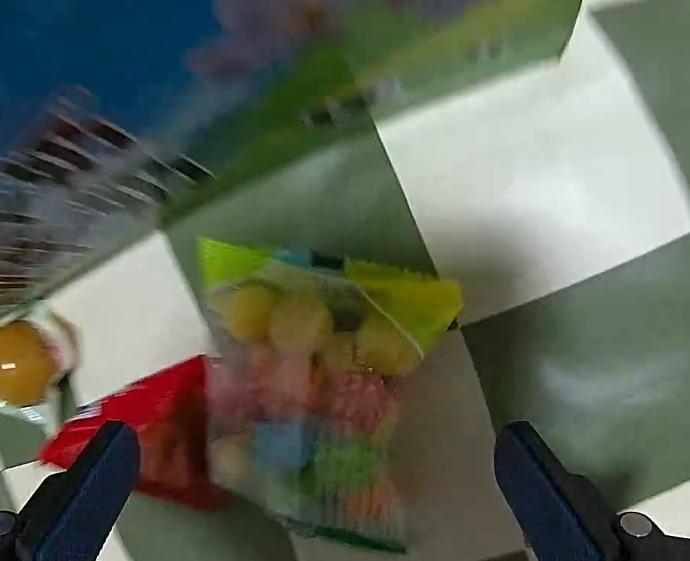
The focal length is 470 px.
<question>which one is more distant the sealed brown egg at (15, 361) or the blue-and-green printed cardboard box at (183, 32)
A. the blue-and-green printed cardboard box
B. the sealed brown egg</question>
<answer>B.</answer>
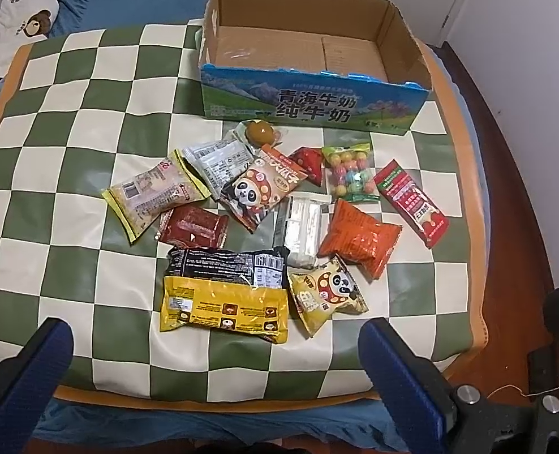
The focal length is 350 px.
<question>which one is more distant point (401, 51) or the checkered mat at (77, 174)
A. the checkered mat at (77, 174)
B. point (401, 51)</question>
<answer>B.</answer>
